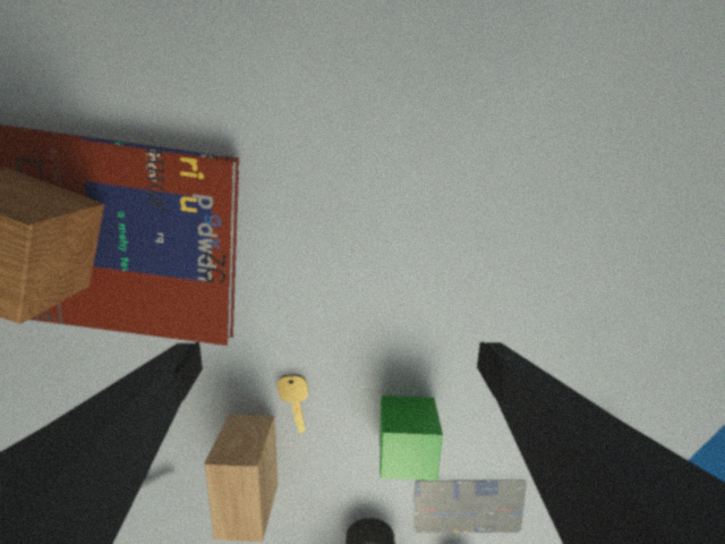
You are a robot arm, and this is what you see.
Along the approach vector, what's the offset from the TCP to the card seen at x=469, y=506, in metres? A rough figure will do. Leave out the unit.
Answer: 0.10
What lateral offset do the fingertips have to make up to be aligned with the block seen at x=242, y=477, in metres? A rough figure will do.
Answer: left 0.06
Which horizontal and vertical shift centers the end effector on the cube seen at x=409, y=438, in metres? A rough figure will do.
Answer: right 0.04 and down 0.10
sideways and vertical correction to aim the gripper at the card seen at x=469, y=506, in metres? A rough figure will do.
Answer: right 0.10 and down 0.19
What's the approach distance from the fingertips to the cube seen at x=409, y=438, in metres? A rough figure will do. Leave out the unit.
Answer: 0.07
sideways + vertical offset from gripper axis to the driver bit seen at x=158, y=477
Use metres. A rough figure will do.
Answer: left 0.15 and down 0.17
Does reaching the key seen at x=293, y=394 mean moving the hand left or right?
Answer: left
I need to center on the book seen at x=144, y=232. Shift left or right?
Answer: left
